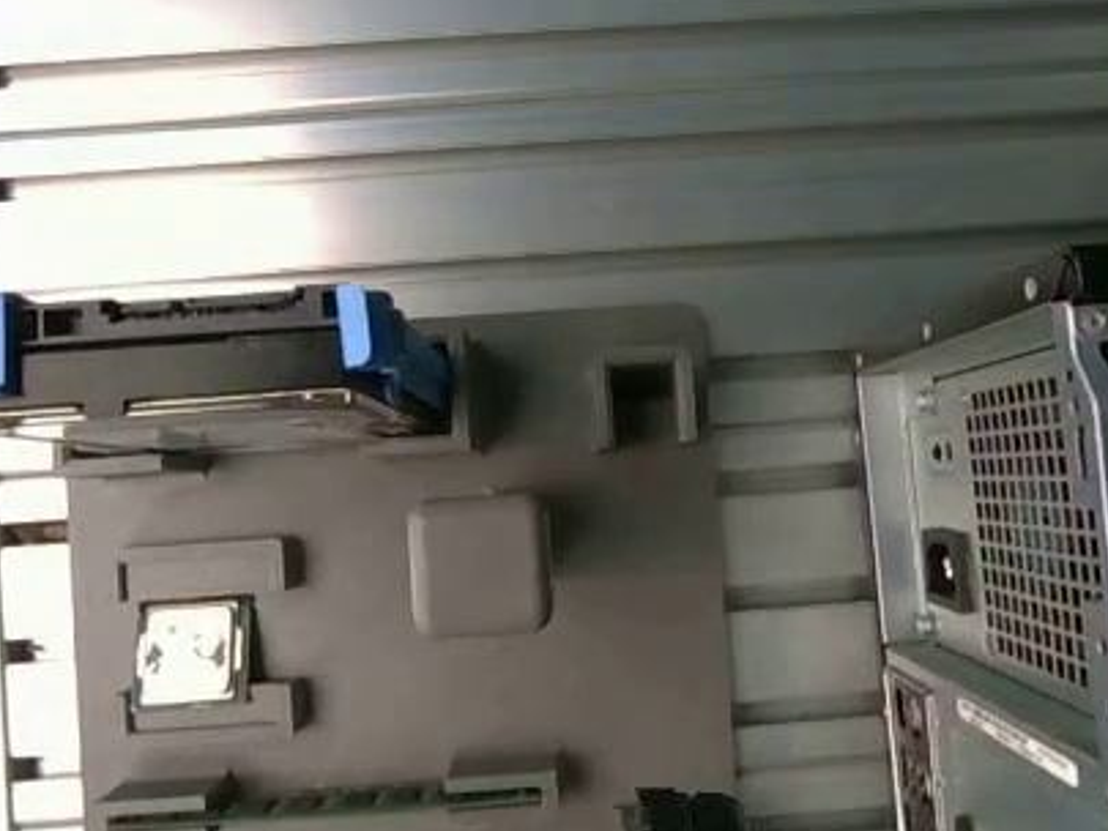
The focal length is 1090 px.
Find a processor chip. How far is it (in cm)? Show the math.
Pixel: (190, 654)
Edge pixels: (138, 653), (244, 653)
Size in pixels = 244 - 138 = 106 px
Actual size ≈ 3.4 cm
Depth = focal length · actual size / size in pixels = 1090 · 3.4 / 106 = 35.0 cm
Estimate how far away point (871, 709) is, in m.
0.373
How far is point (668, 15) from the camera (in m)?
0.381
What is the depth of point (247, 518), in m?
0.362
